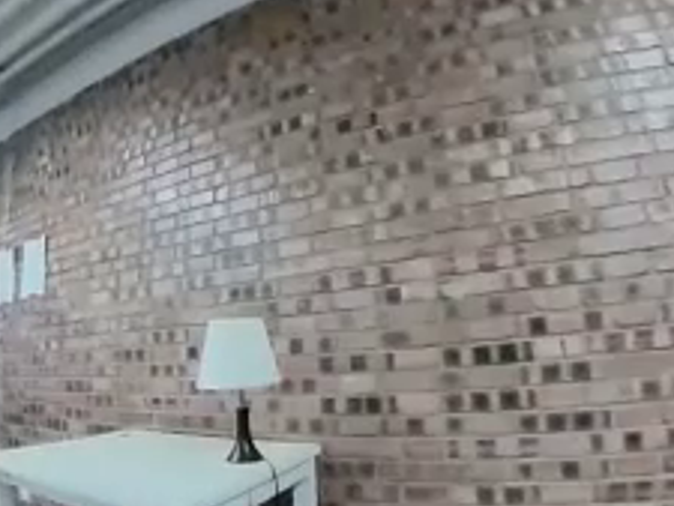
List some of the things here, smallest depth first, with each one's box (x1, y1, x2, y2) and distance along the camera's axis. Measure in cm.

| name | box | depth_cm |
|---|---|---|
| white table lamp | [198, 317, 279, 464] | 107.5 |
| white paper sheet | [18, 237, 48, 299] | 204.4 |

